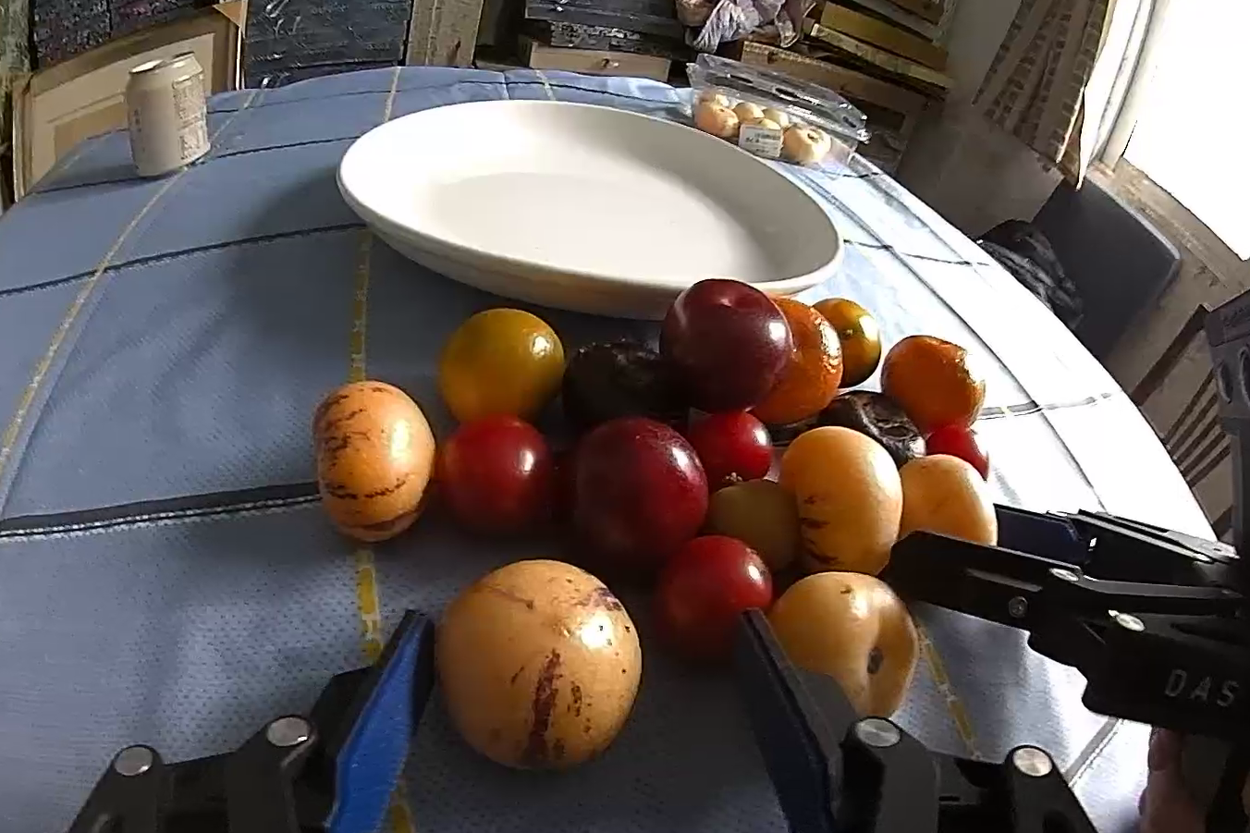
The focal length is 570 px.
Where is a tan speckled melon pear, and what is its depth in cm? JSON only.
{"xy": [539, 664], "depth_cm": 9.9}
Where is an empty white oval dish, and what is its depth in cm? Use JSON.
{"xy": [491, 151], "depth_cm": 30.9}
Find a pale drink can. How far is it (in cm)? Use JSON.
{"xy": [167, 114], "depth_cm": 25.4}
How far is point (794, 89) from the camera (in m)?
0.429
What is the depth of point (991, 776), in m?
0.063
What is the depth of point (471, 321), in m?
0.158
